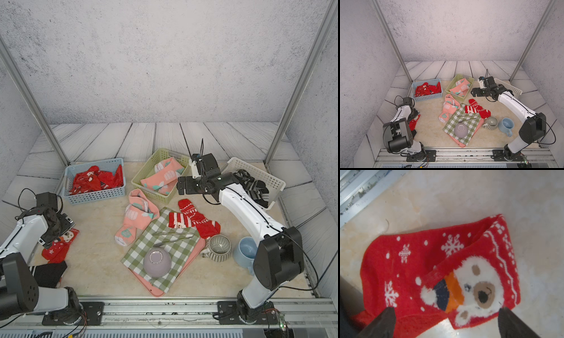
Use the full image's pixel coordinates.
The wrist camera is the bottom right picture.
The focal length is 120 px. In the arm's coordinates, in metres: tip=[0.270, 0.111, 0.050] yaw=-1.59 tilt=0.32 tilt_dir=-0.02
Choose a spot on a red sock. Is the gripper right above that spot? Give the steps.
Red sock: pixel (434, 276)
Spot straight below the gripper: (442, 305)
Error right in the picture ≈ -0.007 m
Error up in the picture ≈ 0.021 m
Picture right, in the arm's axes = (cos(yaw), sin(yaw)) = (cos(-1.59), sin(-1.59)) = (-0.019, -1.000)
Picture up, in the arm's axes = (-sin(yaw), cos(yaw)) = (1.000, -0.019)
Move = error right × picture right + error up × picture up = -0.007 × (-0.019, -1.000) + 0.021 × (1.000, -0.019) = (0.021, 0.007) m
Target = tip + move = (0.270, 0.111) + (0.021, 0.007) = (0.291, 0.118) m
Length of the move = √(0.021² + 0.007²) = 0.022 m
Lined up (within 0.02 m)? 0.022 ≥ 0.02, so no
